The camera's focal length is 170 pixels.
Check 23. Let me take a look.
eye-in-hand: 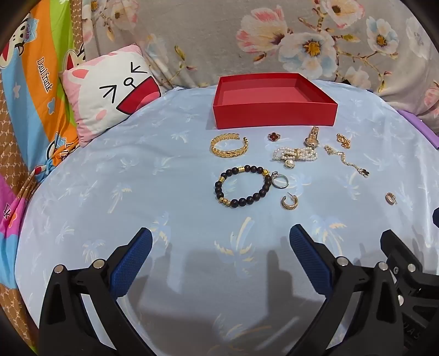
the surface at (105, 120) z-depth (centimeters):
42
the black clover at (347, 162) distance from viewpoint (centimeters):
19
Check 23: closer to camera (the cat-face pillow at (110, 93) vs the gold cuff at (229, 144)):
gold cuff
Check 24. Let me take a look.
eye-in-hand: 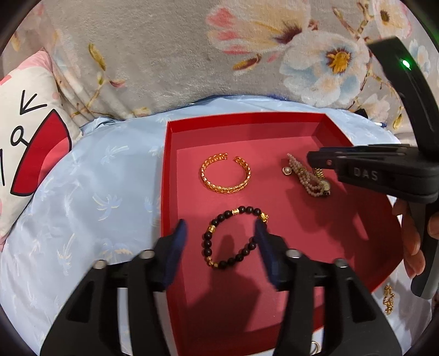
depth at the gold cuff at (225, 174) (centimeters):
20
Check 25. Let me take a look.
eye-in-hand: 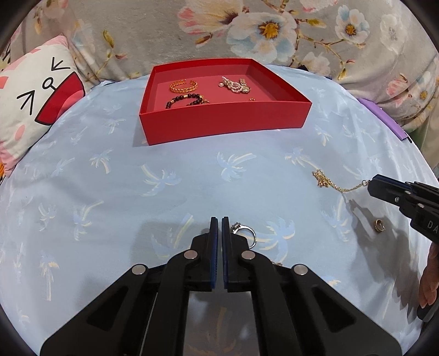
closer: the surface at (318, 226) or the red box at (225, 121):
surface at (318, 226)
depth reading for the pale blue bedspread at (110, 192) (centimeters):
15
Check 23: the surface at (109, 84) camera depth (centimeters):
40
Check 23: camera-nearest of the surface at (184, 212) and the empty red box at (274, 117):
surface at (184, 212)
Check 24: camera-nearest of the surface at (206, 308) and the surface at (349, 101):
surface at (206, 308)
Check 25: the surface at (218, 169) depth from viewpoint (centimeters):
18
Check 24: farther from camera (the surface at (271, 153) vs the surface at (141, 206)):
surface at (271, 153)
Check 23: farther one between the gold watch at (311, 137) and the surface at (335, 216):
gold watch at (311, 137)
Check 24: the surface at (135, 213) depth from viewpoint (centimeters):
18
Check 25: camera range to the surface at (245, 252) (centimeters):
8
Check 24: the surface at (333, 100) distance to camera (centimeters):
30
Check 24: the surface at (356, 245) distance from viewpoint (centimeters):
14
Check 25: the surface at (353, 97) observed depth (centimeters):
42
